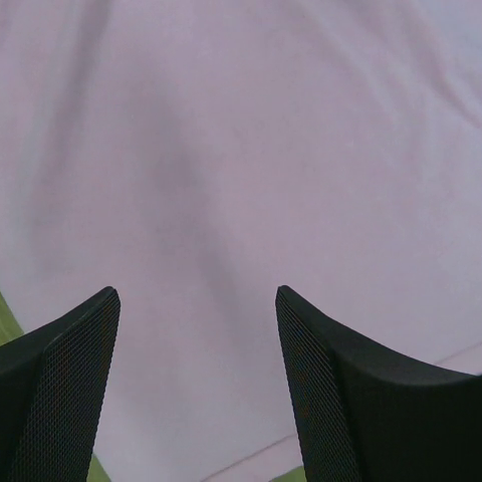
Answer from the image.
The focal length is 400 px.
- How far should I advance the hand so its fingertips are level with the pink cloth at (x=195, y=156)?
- Ignoring sideways offset, the pink cloth at (x=195, y=156) is ahead of the fingertips along the approach axis by 10.8 cm.
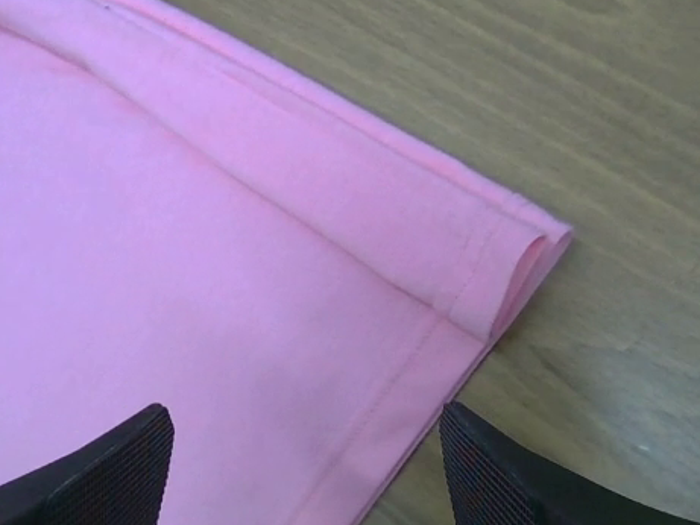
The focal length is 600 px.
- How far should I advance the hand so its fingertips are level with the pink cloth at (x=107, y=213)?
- Ignoring sideways offset, the pink cloth at (x=107, y=213) is ahead of the fingertips along the approach axis by 12.4 cm.
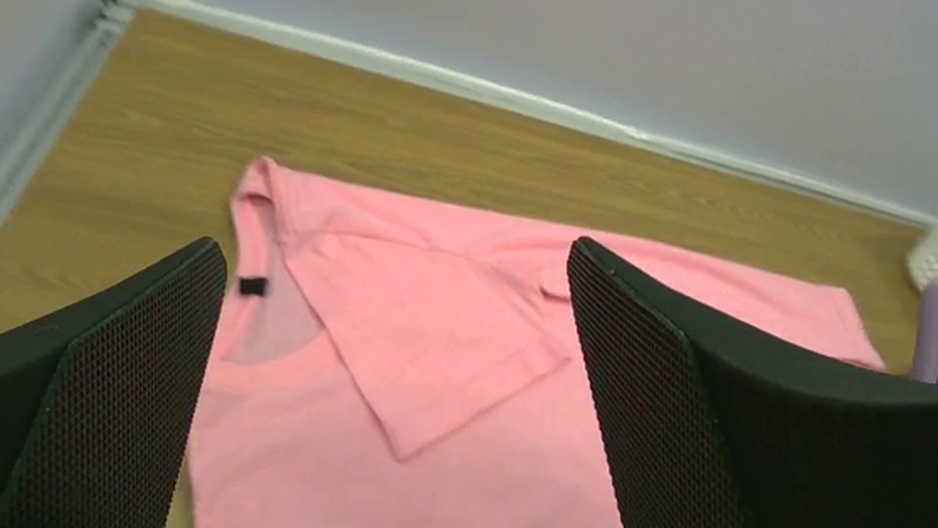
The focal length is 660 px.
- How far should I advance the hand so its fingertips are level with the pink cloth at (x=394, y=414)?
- Ignoring sideways offset, the pink cloth at (x=394, y=414) is ahead of the fingertips along the approach axis by 7.0 cm.
